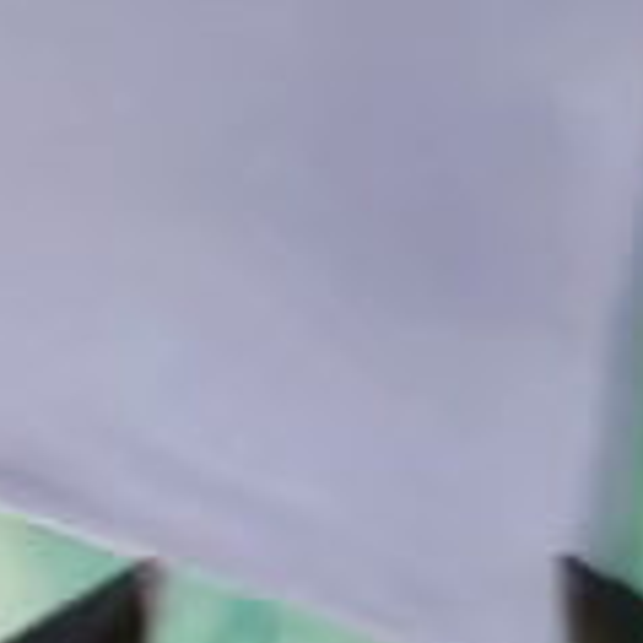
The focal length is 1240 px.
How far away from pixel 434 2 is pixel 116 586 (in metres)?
0.137

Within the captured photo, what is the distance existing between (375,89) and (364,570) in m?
0.124

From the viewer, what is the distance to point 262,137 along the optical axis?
0.268 m

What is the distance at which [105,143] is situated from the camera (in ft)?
0.936

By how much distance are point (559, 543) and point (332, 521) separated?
57mm

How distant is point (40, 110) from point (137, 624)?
0.169 m

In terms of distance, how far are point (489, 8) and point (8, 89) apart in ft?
0.382

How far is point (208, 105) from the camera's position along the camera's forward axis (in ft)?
0.888

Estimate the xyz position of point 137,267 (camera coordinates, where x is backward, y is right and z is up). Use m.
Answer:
(-0.297, -0.044, 0.013)

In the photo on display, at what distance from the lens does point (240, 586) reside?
33.1 cm

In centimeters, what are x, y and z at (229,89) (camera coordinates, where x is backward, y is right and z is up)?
(-26.7, -2.0, 4.9)

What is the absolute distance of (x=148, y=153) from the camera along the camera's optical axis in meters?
0.282

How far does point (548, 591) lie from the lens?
0.290 m

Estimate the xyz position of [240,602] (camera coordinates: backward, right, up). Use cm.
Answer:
(-33.4, -2.2, -7.7)

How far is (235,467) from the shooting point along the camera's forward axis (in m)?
0.313

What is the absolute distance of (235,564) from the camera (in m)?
0.328

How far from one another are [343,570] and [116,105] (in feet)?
0.419

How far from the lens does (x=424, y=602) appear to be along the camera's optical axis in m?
0.307
